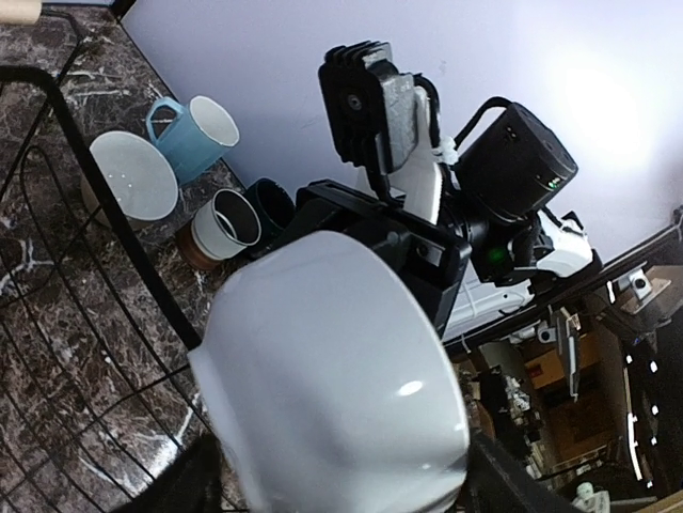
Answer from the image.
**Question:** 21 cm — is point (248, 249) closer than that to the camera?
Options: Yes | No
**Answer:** No

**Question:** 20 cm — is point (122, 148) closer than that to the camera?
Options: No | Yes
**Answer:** No

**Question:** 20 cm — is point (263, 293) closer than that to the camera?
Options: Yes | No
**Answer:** Yes

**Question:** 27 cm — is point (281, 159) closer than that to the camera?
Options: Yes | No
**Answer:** No

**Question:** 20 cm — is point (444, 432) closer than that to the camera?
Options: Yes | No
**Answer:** Yes

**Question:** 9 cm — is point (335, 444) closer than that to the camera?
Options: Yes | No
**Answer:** Yes

